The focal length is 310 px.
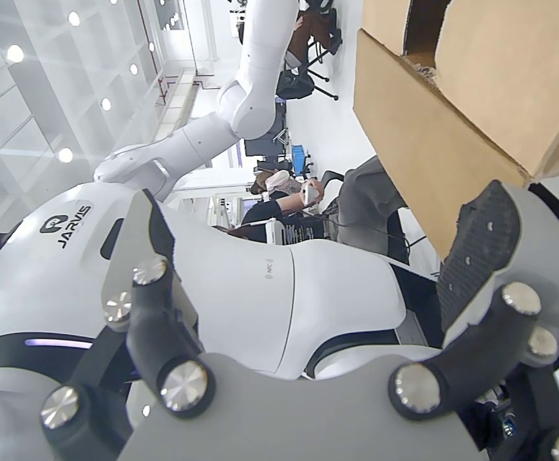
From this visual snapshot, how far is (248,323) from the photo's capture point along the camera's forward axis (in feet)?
1.569

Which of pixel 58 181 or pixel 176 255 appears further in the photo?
pixel 58 181

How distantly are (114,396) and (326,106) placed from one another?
146.26 inches

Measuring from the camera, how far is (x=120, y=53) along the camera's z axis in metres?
5.347

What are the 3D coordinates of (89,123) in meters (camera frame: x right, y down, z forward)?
(-3.036, -1.699, 4.978)

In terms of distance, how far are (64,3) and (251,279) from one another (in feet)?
19.764

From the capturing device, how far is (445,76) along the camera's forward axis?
183mm

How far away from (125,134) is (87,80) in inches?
43.09

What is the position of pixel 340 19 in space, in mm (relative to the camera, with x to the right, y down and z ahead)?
(567, -2039, 2624)

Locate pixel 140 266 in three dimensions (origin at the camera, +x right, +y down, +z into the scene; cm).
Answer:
(-3.8, 0.9, 9.1)

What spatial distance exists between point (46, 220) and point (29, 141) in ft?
17.169

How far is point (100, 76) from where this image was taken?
504.2 centimetres

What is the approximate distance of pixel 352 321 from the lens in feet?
1.643

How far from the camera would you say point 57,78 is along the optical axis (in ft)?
14.363

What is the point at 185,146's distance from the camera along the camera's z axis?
2.161ft

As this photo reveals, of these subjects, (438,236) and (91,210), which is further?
(91,210)

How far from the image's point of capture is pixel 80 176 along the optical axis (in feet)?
16.528

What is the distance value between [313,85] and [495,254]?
134.28 inches

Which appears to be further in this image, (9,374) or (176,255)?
(176,255)

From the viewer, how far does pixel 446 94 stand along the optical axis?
0.187 metres

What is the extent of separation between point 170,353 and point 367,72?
360mm

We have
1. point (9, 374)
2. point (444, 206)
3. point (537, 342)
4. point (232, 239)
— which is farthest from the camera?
point (232, 239)

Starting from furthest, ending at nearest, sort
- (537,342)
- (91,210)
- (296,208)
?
(296,208) → (91,210) → (537,342)
